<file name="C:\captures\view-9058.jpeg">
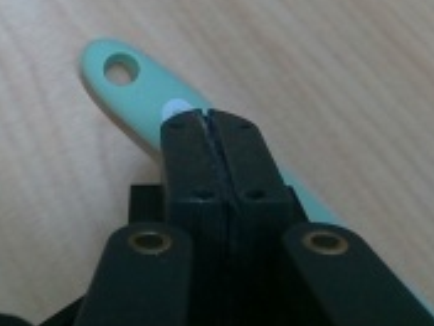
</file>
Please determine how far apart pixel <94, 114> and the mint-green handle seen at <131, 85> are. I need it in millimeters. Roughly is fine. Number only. 10
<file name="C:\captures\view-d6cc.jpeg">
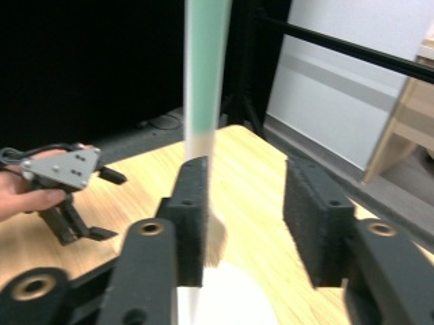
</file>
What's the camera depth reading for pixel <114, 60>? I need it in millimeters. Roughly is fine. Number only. 1500
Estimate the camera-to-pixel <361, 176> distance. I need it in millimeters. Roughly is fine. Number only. 1549
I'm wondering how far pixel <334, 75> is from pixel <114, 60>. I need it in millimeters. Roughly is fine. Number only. 1124
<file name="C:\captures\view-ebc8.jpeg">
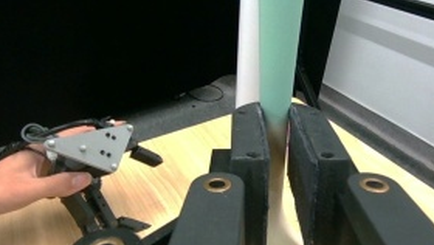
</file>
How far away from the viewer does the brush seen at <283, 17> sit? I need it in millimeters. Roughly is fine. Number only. 84
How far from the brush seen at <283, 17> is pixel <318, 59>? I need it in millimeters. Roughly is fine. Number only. 1502
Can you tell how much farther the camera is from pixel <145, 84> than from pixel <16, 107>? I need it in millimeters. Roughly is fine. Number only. 254
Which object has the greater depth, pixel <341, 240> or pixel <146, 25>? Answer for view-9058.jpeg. pixel <146, 25>
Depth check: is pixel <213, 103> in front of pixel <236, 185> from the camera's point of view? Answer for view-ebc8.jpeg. No
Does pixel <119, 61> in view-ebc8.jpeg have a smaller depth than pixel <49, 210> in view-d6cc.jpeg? No
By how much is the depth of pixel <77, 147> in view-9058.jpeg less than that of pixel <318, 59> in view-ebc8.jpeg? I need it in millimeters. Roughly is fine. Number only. 1383
